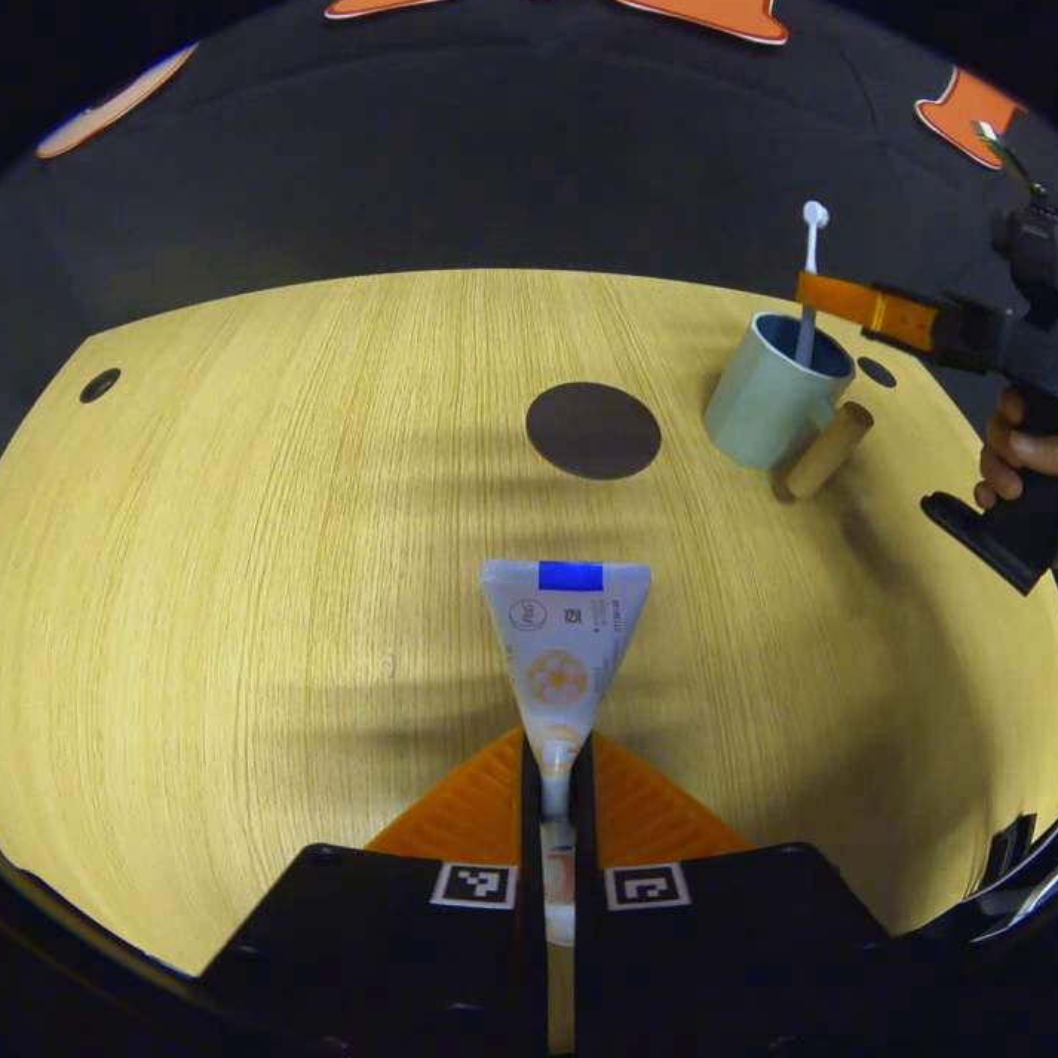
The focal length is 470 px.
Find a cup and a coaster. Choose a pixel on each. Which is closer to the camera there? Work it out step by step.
Cup: at (770, 405), depth ≈ 31.5 cm
Coaster: at (592, 431), depth ≈ 37.2 cm
Depths: 31.5 < 37.2
Closer to the camera: cup
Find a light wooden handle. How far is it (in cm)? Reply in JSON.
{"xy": [828, 450], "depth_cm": 29.1}
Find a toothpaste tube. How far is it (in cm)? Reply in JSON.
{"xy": [561, 658], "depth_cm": 12.9}
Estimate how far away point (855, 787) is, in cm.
23.6
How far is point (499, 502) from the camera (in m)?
0.33
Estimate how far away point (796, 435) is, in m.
0.33
